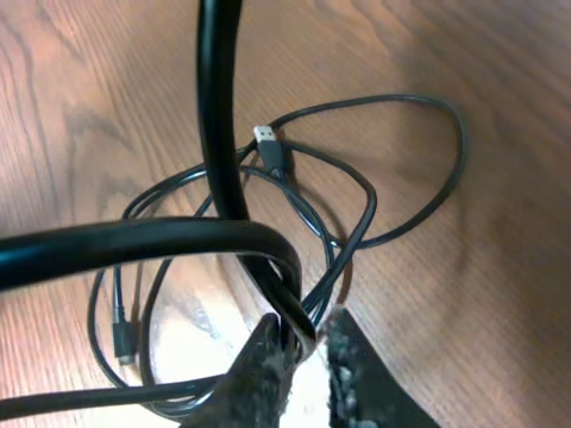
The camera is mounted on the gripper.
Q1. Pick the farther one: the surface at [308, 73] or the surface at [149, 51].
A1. The surface at [149, 51]

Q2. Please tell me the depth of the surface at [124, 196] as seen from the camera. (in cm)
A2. Roughly 29.9 cm

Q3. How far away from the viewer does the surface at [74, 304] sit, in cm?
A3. Roughly 28.0 cm

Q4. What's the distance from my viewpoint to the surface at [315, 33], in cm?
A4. Roughly 28.1 cm

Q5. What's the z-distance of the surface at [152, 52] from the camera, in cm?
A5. Roughly 34.8 cm

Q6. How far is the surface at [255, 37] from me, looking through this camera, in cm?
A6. Roughly 30.4 cm

